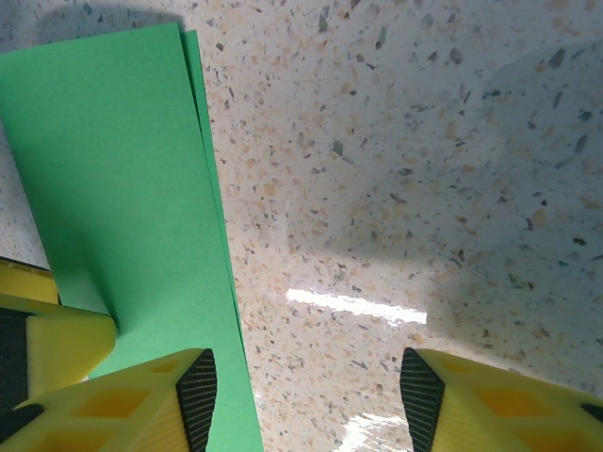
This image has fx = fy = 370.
Query: In this wrist-cam shot, is the paper near (116, 165) on the left or the right side of the fingers?
Result: Left
Query: Distance from the jaw tips to the paper near (116, 165) along the approach axis?
Result: 0.067 m
